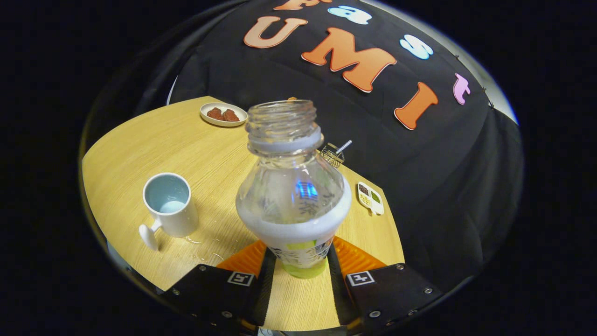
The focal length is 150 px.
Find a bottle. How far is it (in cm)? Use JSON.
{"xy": [293, 196], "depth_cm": 6.9}
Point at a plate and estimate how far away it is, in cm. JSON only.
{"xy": [229, 124], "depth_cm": 49.9}
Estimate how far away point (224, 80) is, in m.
0.595
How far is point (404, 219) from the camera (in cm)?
77.6
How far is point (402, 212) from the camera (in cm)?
78.3
